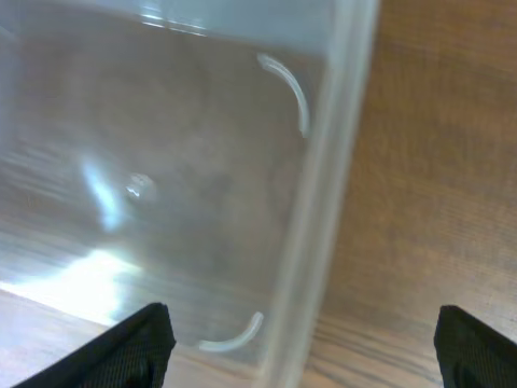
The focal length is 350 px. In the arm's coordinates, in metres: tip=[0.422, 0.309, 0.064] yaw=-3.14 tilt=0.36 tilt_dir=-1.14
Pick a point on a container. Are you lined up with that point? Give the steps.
Container: pixel (157, 113)
Going straight down, the gripper lands at: (323, 251)
Offset right in the picture: about -0.083 m
Offset up in the picture: about 0.065 m
Picture right, in the arm's axes = (cos(yaw), sin(yaw)) = (cos(-3.14), sin(-3.14)) = (-1.000, -0.002)
Picture up, in the arm's axes = (-sin(yaw), cos(yaw)) = (0.002, -1.000)
Move = offset right * picture right + offset up * picture up = -0.083 * (-1.000, -0.002) + 0.065 * (0.002, -1.000) = (0.083, -0.065) m
Goal = tip + move = (0.422, 0.309) + (0.083, -0.065) = (0.505, 0.244) m
Distance to move = sqrt(0.083^2 + (-0.065)^2) = 0.105 m
Lined up (within 0.02 m)? 0.105 >= 0.02, so no
